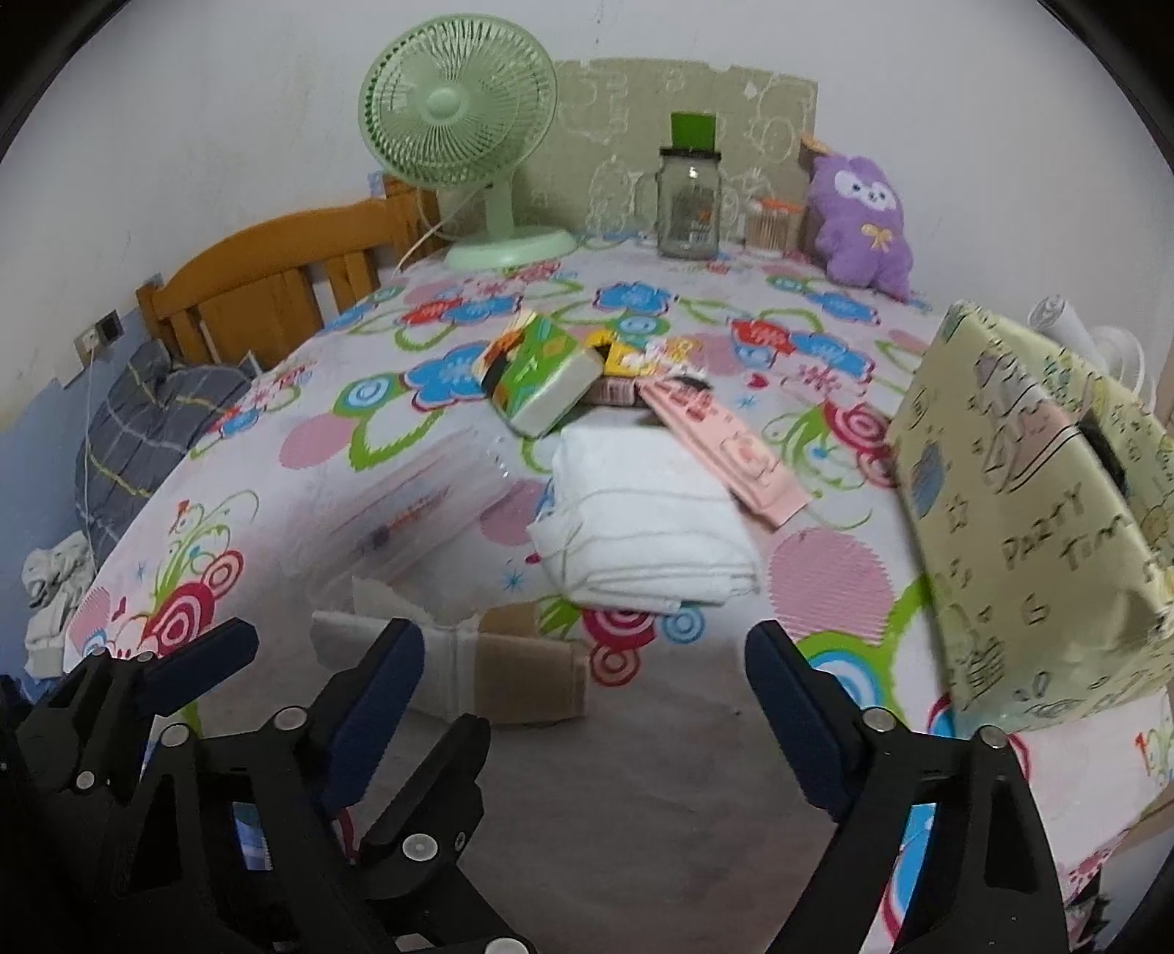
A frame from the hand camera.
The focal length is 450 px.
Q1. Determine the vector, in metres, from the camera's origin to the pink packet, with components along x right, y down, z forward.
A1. (0.062, -0.021, 0.181)

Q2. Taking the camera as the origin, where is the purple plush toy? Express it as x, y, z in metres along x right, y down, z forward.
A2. (0.329, -0.295, 0.389)

